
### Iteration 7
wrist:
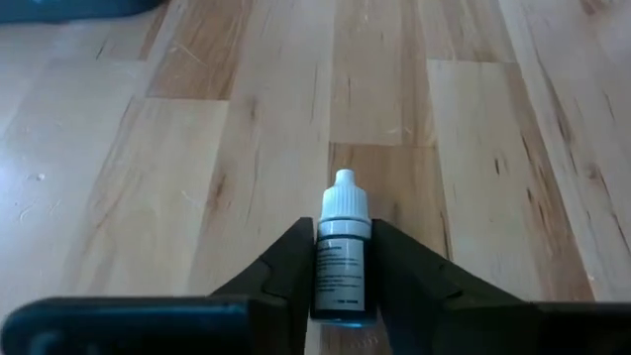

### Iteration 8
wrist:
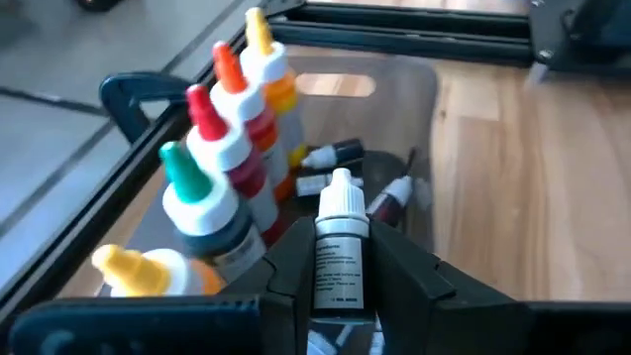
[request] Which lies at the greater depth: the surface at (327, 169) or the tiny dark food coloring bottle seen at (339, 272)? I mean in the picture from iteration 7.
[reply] the surface at (327, 169)
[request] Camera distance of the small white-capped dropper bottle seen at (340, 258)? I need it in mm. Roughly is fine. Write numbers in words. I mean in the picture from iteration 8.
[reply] ninety-two millimetres
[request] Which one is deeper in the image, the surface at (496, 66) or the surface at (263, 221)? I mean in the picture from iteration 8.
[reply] the surface at (496, 66)
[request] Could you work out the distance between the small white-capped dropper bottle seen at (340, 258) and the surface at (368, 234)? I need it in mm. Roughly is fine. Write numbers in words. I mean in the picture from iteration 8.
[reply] thirteen millimetres
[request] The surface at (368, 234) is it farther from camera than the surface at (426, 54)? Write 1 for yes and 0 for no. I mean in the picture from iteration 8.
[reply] 0
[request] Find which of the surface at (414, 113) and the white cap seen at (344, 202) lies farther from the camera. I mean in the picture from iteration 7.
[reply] the surface at (414, 113)
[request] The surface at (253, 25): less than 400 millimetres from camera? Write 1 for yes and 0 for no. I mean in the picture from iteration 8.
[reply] 1
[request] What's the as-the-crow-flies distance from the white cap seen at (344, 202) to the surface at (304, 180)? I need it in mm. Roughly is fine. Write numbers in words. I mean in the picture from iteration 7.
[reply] twenty-seven millimetres
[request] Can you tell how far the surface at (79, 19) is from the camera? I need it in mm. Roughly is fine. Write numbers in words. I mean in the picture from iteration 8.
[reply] two thousand five hundred seventy-one millimetres
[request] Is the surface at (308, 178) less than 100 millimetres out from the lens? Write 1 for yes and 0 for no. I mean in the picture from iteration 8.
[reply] 0
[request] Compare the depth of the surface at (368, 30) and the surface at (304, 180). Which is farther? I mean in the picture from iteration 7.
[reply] the surface at (368, 30)
